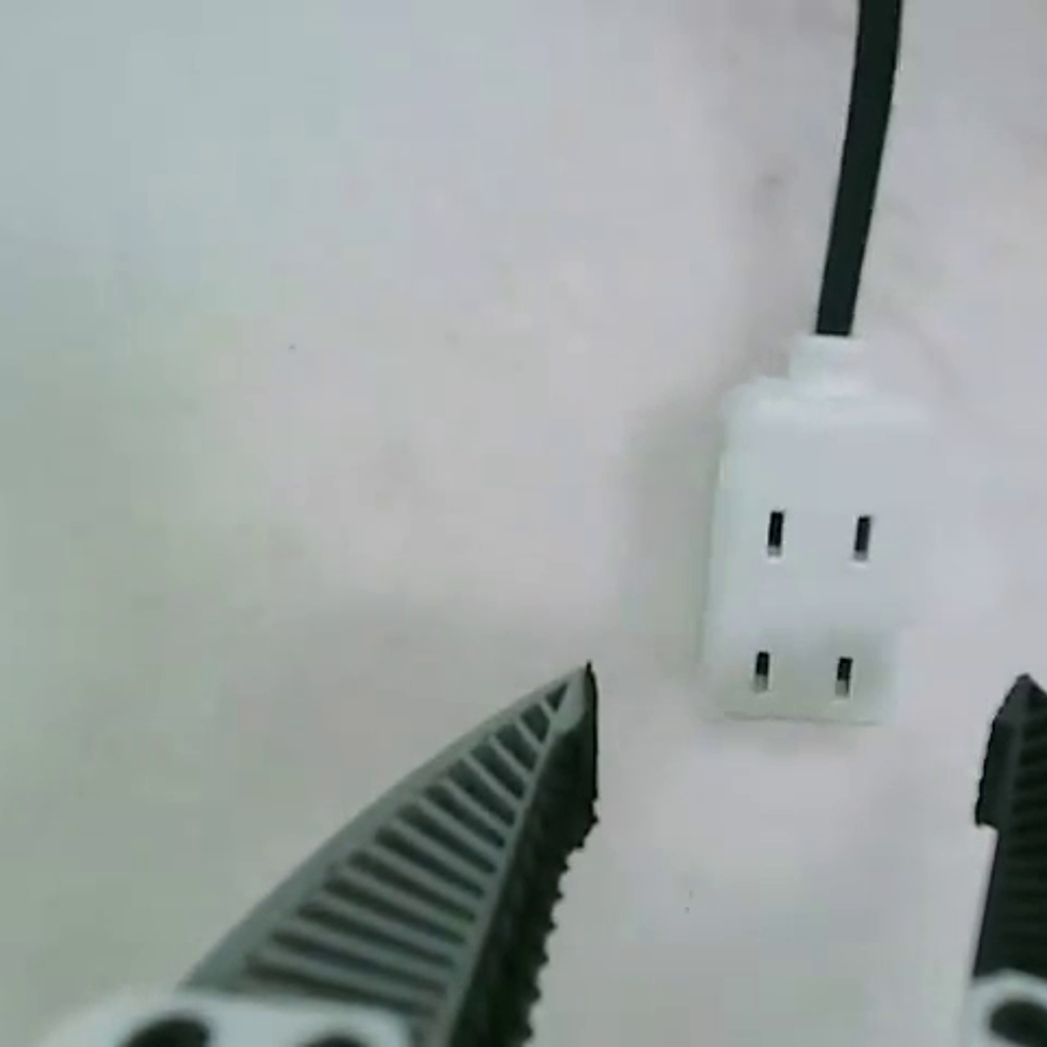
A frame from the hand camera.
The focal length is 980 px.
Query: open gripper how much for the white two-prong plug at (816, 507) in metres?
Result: Edge to edge, the white two-prong plug at (816, 507) spans 0.031 m.
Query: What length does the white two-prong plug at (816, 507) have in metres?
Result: At full length, the white two-prong plug at (816, 507) measures close to 0.060 m.
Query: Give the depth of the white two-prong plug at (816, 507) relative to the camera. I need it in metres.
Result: The white two-prong plug at (816, 507) is at a depth of 0.148 m.
